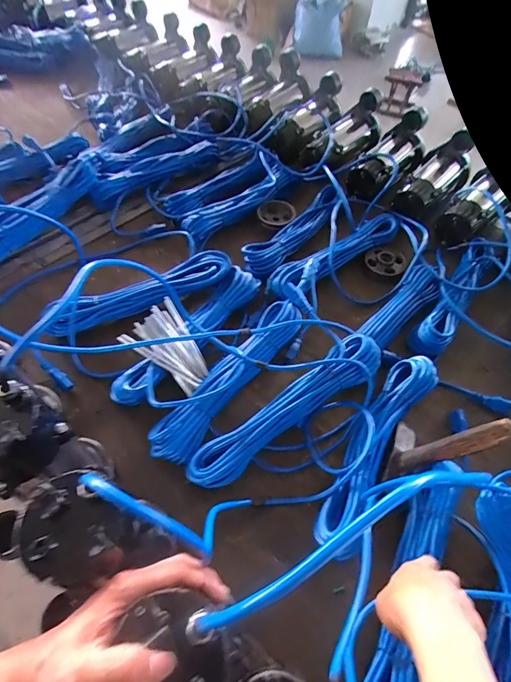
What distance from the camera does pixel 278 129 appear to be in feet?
3.384

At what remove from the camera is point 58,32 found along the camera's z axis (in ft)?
4.292

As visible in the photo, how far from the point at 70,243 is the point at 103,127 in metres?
0.452

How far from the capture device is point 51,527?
30.7 cm

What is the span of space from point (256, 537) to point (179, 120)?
1.183 metres

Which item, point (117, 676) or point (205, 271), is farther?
point (205, 271)

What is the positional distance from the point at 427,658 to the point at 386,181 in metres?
0.925

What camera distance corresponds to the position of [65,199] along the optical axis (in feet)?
2.778

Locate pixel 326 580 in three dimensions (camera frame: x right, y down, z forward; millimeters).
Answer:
(94, 317, 497)

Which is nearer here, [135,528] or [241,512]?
[135,528]

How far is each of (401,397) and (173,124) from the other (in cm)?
103.1

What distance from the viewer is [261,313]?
71.6 centimetres

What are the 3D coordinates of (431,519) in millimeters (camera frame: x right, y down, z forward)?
(236, 240, 503)

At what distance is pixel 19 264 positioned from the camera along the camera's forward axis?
0.794 metres

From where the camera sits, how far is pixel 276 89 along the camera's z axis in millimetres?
1097

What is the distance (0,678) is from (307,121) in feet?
4.131

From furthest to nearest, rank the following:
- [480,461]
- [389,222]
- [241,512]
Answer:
[389,222], [480,461], [241,512]

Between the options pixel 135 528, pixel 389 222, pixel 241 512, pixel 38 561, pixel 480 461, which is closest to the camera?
pixel 38 561

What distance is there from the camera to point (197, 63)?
1363 millimetres

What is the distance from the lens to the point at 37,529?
0.303 meters

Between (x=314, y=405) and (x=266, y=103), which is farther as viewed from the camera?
(x=266, y=103)

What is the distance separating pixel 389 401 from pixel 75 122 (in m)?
1.088

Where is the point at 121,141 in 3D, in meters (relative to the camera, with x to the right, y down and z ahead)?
(-0.368, -0.548, 1.032)
